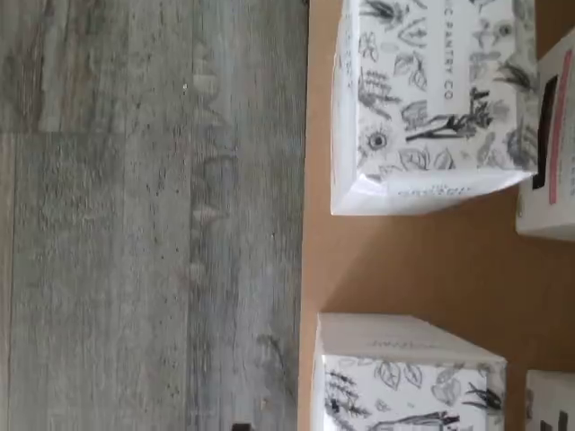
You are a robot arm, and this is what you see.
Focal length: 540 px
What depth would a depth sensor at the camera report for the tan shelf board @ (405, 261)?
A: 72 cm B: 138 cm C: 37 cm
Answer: C: 37 cm
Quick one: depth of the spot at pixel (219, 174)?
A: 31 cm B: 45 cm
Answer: B: 45 cm
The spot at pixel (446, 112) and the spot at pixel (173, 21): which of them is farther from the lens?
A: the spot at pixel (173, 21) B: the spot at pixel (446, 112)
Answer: A: the spot at pixel (173, 21)
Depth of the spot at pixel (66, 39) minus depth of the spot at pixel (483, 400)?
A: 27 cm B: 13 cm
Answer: A: 27 cm
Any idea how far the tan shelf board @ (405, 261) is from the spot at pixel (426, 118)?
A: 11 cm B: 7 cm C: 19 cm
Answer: C: 19 cm
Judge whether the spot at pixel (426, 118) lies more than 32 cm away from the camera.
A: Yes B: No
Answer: B: No
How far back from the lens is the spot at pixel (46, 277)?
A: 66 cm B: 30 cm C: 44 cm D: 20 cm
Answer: C: 44 cm
